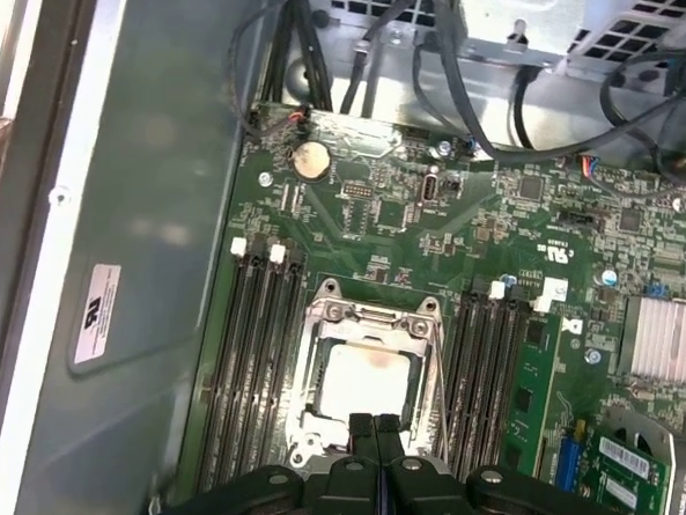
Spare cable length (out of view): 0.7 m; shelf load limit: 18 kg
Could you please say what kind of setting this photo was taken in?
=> It was taken inside an open metal computer case.
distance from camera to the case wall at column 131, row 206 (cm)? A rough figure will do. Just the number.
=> 15
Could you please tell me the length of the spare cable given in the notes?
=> The spare cable is listed as 0.7 m long.
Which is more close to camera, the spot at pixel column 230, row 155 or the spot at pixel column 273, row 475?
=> spot at pixel column 273, row 475
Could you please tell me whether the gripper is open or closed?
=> The gripper appears to be closed, with its two black fingers together.
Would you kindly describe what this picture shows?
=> The picture shows a black gripper over a green circuit board with a processor socket, memory slots, a round battery and cables, all inside a metal computer case.
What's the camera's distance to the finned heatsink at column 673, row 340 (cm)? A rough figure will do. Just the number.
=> 24
